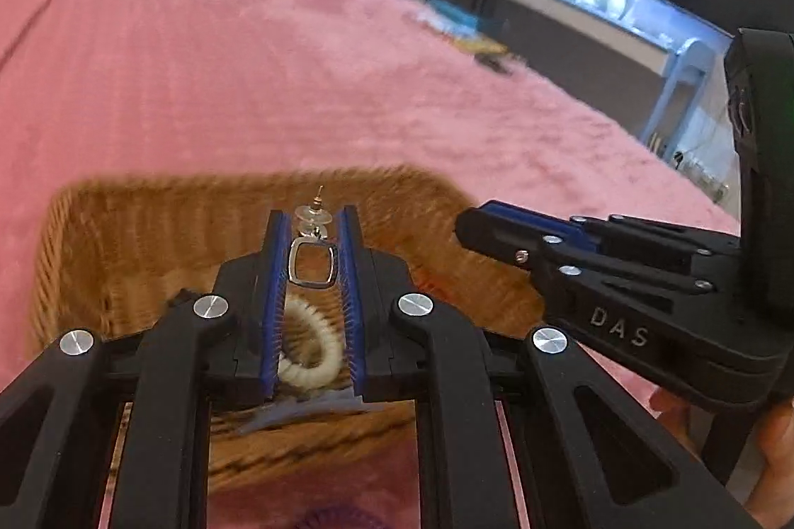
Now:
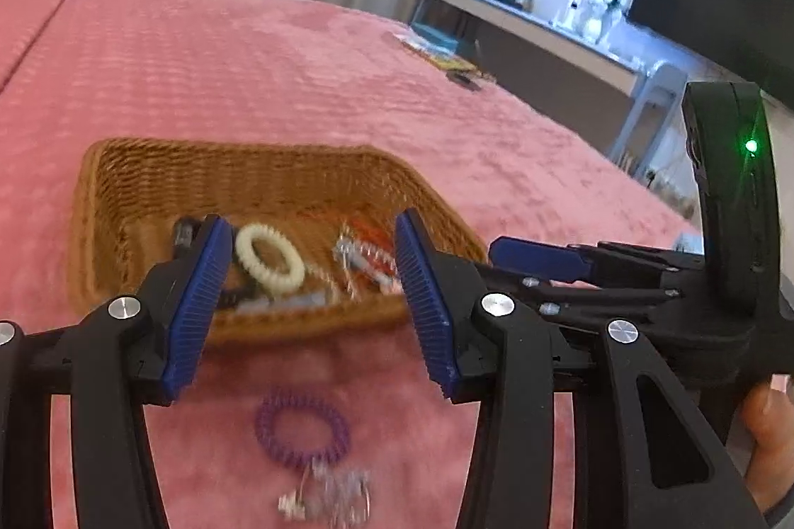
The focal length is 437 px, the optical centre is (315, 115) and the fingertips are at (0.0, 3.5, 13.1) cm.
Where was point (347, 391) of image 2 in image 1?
[397, 496]
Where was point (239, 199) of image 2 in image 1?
[251, 244]
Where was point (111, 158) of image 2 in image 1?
[86, 207]
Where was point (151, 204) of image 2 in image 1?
[141, 259]
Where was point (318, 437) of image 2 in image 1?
out of view
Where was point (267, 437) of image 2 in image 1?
out of view
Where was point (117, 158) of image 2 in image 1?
[94, 206]
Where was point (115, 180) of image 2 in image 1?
[94, 233]
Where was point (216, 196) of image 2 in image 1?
[223, 242]
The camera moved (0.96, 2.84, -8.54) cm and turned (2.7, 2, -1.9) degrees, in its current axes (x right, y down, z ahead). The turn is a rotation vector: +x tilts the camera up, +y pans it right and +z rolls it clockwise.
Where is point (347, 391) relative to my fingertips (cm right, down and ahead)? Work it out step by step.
Match in image 1: (397, 496)
Lens distortion: too large to triangulate
Depth by eye ≈ 23.6 cm
Right of the camera ≈ 2.0 cm
Down from the camera ≈ 17.5 cm
Offset = (right, down, depth) - fingertips = (2.0, 17.5, 23.6) - (0.0, 3.5, 13.1) = (2.0, 14.0, 10.5) cm
Would the fingertips close on that exact spot? no
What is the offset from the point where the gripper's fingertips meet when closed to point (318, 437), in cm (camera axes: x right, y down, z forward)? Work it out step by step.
Match in image 1: out of view, so can't triangulate
Depth by eye ≈ 20.1 cm
Right of the camera ≈ 0.1 cm
Down from the camera ≈ 18.5 cm
Offset = (right, down, depth) - fingertips = (0.1, 18.5, 20.1) - (0.0, 3.5, 13.1) = (0.1, 15.0, 7.0) cm
Would the fingertips close on that exact spot? no
